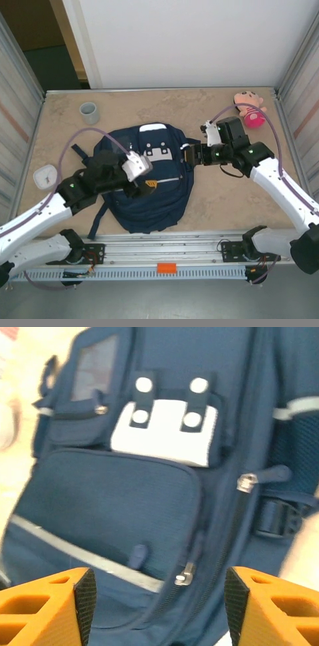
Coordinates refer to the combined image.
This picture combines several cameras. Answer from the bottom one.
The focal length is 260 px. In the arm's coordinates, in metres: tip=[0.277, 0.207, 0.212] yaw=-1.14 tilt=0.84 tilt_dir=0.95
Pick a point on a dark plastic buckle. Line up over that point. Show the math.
Dark plastic buckle: pixel (280, 516)
Spot straight below the gripper: (247, 564)
Error right in the image ≈ 0.028 m
Error up in the image ≈ 0.038 m
Image right, in the arm's axes = (cos(yaw), sin(yaw)) = (cos(-1.14), sin(-1.14)) = (0.418, -0.909)
Image up, in the arm's axes = (-sin(yaw), cos(yaw)) = (0.909, 0.418)
Move = error right × image right + error up × image up = 0.028 × (0.418, -0.909) + 0.038 × (0.909, 0.418) = (0.046, -0.010) m
New position = tip + move = (0.277, 0.207) + (0.046, -0.010) = (0.323, 0.197) m
Distance to move = √(0.046² + (-0.010)²) = 0.047 m
Already lined up (within 0.02 m)? 0.047 ≥ 0.02, so no
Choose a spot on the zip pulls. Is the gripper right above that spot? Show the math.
Zip pulls: pixel (181, 576)
Spot straight below the gripper: (247, 564)
Error right in the image ≈ -0.037 m
Error up in the image ≈ -0.006 m
Image right, in the arm's axes = (cos(yaw), sin(yaw)) = (cos(-1.14), sin(-1.14)) = (0.418, -0.909)
Image up, in the arm's axes = (-sin(yaw), cos(yaw)) = (0.909, 0.418)
Move = error right × image right + error up × image up = -0.037 × (0.418, -0.909) + (-0.006) × (0.909, 0.418) = (-0.021, 0.031) m
New position = tip + move = (0.277, 0.207) + (-0.021, 0.031) = (0.256, 0.238) m
Distance to move = √((-0.021)² + 0.031²) = 0.037 m
Lined up (within 0.02 m)? 0.037 ≥ 0.02, so no
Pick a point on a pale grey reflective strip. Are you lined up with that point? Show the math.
Pale grey reflective strip: pixel (74, 549)
Spot straight below the gripper: (247, 564)
Error right in the image ≈ -0.146 m
Error up in the image ≈ 0.013 m
Image right, in the arm's axes = (cos(yaw), sin(yaw)) = (cos(-1.14), sin(-1.14)) = (0.418, -0.909)
Image up, in the arm's axes = (-sin(yaw), cos(yaw)) = (0.909, 0.418)
Move = error right × image right + error up × image up = -0.146 × (0.418, -0.909) + 0.013 × (0.909, 0.418) = (-0.049, 0.138) m
New position = tip + move = (0.277, 0.207) + (-0.049, 0.138) = (0.228, 0.345) m
Distance to move = √((-0.049)² + 0.138²) = 0.146 m
Lined up (within 0.02 m)? 0.146 ≥ 0.02, so no
